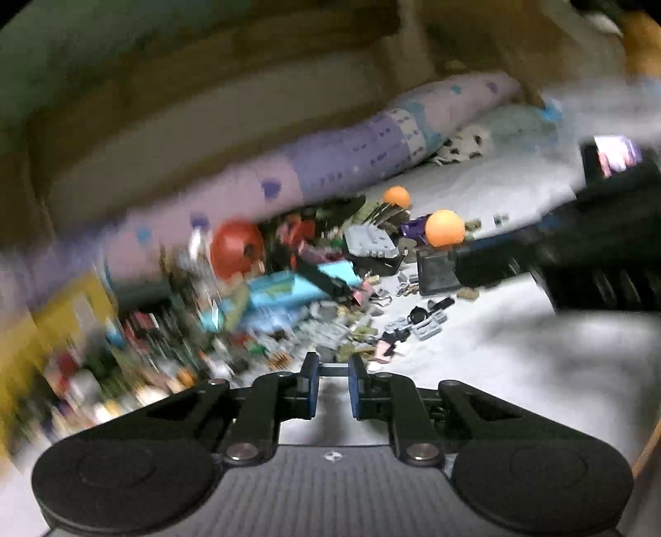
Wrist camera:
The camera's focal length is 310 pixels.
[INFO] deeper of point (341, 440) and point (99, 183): point (99, 183)
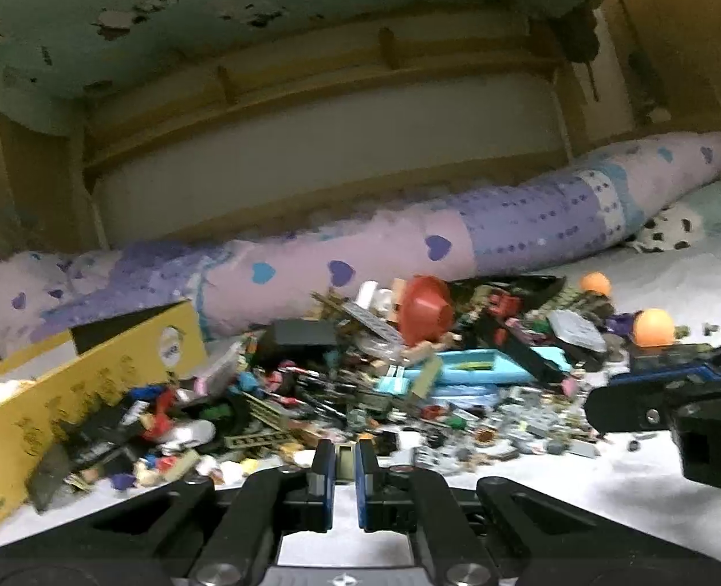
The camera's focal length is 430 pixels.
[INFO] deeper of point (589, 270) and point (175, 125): point (175, 125)
